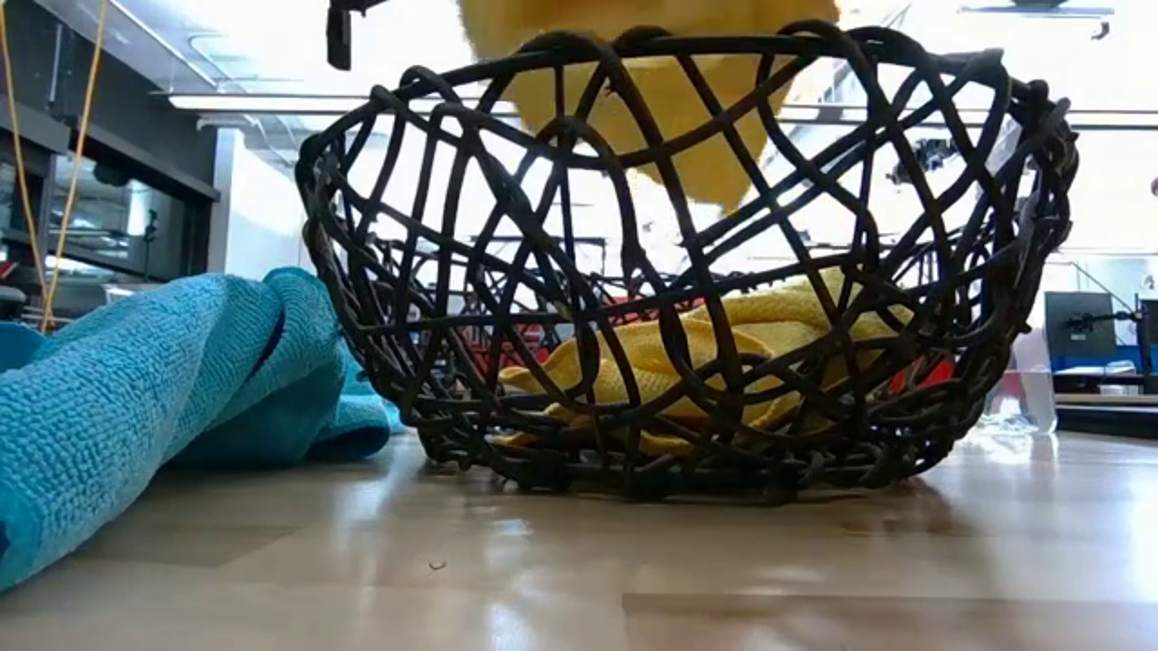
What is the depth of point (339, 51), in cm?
52.2
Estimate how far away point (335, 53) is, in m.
0.523
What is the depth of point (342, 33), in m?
0.510
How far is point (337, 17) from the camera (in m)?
0.522
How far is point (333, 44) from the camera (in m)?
0.516
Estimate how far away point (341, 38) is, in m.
0.513
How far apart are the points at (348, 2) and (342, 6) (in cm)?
2.3
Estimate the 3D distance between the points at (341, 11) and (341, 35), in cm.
2.6
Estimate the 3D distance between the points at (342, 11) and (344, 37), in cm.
2.8
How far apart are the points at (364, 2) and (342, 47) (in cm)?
4.7
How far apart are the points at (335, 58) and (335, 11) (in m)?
0.038
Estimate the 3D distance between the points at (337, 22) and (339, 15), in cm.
0.7
